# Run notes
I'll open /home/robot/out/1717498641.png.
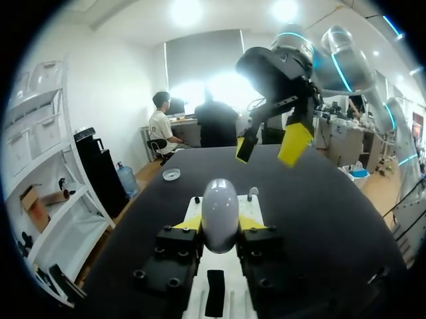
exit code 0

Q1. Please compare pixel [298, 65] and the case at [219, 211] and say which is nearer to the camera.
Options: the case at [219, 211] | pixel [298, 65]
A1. the case at [219, 211]

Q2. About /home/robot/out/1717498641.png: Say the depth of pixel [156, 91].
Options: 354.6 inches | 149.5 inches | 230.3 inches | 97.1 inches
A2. 97.1 inches

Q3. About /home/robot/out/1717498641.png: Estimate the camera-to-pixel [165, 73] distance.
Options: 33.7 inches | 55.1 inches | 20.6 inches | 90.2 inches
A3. 90.2 inches

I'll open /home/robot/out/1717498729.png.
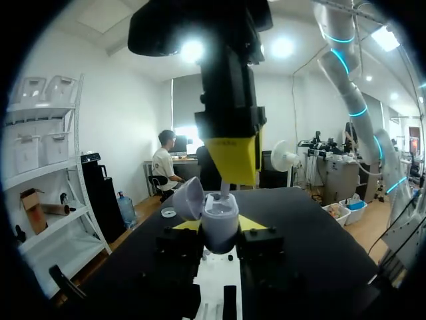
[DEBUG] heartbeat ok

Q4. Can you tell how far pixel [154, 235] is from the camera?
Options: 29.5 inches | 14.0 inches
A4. 14.0 inches

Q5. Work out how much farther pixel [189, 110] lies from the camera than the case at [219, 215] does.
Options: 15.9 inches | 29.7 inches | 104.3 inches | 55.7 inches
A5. 104.3 inches

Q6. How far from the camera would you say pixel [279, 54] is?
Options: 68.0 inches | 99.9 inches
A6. 68.0 inches

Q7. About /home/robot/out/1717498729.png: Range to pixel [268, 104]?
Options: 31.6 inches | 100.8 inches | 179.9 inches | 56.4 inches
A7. 100.8 inches

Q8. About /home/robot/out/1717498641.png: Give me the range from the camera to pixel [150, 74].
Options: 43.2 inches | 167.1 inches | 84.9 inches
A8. 84.9 inches

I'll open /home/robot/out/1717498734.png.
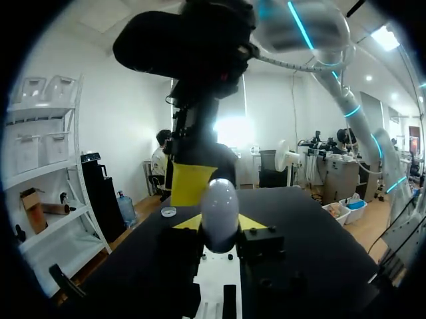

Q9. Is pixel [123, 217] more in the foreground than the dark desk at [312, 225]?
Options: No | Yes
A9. No

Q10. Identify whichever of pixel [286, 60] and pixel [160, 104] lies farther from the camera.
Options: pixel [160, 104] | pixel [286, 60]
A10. pixel [160, 104]

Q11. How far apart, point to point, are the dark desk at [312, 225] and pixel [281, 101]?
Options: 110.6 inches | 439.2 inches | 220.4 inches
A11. 110.6 inches

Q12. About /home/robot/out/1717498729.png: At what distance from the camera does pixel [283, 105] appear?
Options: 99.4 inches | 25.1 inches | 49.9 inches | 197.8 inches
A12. 99.4 inches

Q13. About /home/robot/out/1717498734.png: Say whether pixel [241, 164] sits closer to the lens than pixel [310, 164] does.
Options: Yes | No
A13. No

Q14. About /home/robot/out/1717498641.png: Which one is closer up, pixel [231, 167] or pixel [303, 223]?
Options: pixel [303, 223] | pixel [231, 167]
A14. pixel [303, 223]

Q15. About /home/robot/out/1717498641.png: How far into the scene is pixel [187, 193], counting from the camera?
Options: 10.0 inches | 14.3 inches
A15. 14.3 inches

